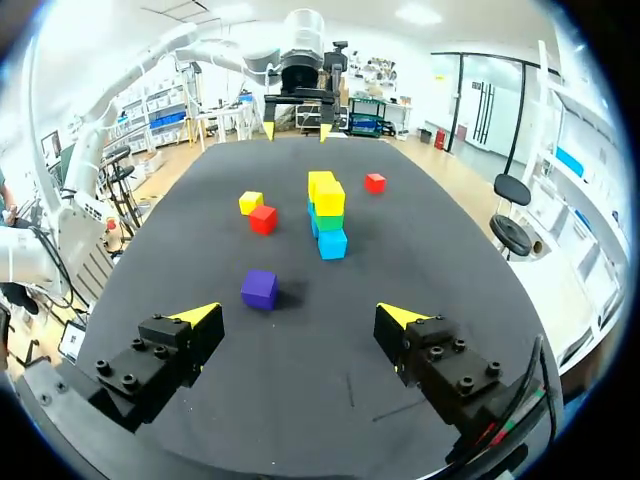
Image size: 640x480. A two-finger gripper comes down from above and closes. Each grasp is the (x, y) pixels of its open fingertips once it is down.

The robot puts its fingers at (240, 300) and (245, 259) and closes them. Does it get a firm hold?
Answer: No

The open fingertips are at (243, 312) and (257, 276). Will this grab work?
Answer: Yes

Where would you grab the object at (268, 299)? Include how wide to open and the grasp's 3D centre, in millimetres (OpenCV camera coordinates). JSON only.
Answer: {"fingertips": [[239, 290], [286, 298]], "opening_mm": 53, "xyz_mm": [-47, 68, 218]}

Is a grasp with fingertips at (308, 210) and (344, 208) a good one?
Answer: Yes

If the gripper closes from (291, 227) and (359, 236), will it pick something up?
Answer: No

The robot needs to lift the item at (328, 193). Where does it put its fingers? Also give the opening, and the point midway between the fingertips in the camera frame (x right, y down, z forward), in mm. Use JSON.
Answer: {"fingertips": [[299, 205], [350, 205]], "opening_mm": 62, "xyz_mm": [24, -33, 259]}

